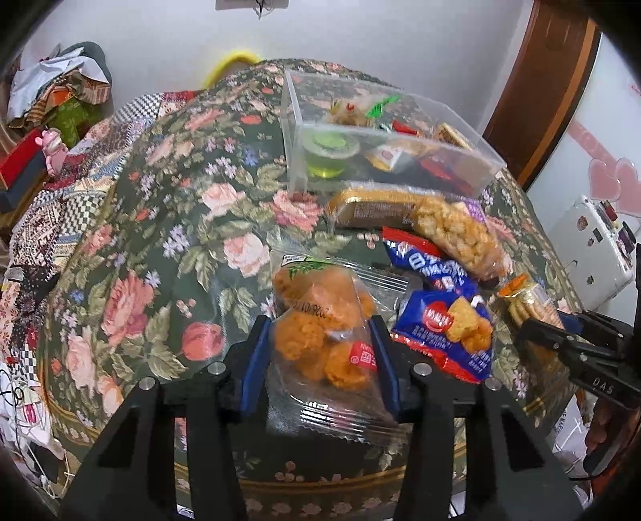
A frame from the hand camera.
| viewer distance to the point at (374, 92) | 10.8 inches |
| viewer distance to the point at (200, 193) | 7.8 inches |
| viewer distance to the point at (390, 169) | 8.4 inches |
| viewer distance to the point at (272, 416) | 4.4 inches |
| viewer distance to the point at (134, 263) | 6.1 inches |
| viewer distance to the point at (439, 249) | 6.6 inches |
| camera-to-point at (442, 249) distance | 6.6 inches |
